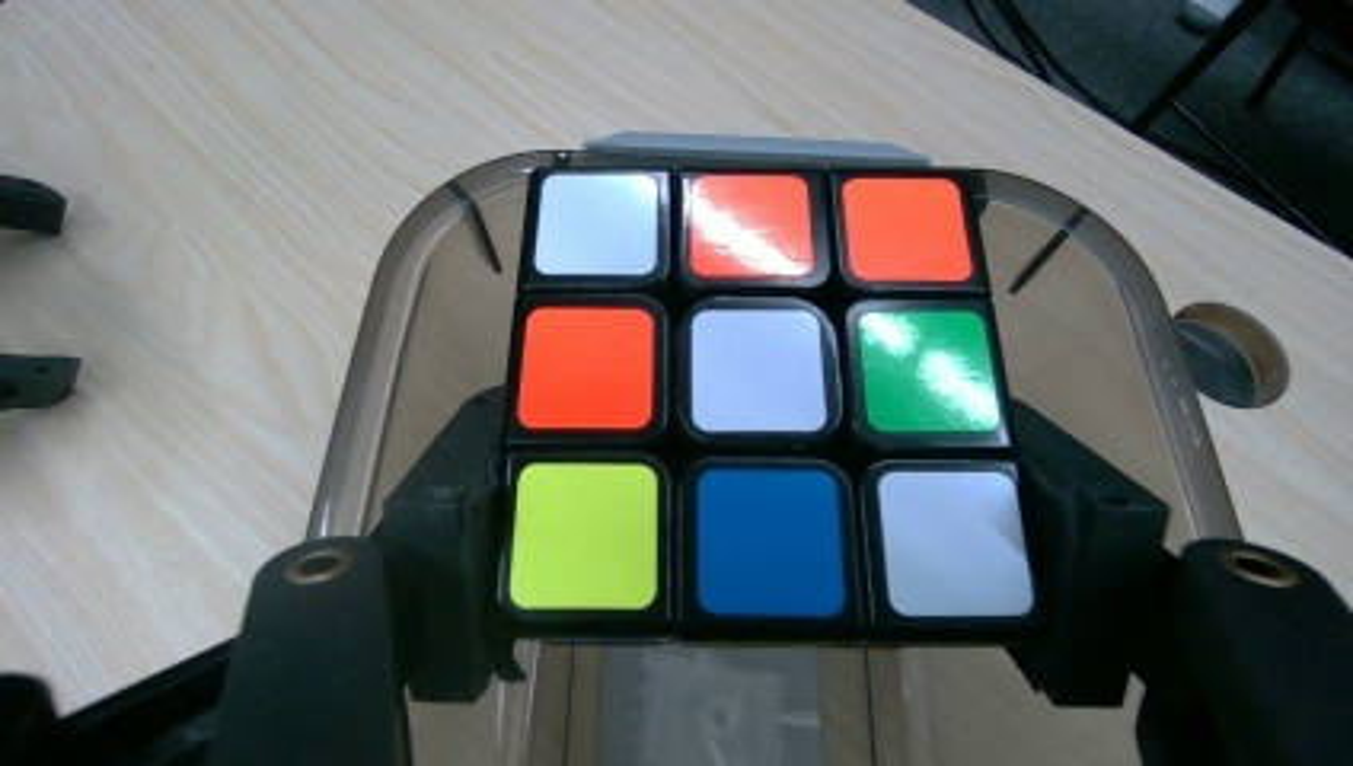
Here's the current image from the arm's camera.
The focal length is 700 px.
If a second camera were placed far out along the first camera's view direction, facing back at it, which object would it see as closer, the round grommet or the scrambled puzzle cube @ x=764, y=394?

the round grommet

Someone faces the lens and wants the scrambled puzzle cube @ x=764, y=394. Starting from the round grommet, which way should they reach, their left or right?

right

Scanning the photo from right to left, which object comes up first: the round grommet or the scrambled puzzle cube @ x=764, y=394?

the round grommet

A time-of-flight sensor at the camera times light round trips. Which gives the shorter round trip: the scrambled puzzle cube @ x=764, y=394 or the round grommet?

the scrambled puzzle cube

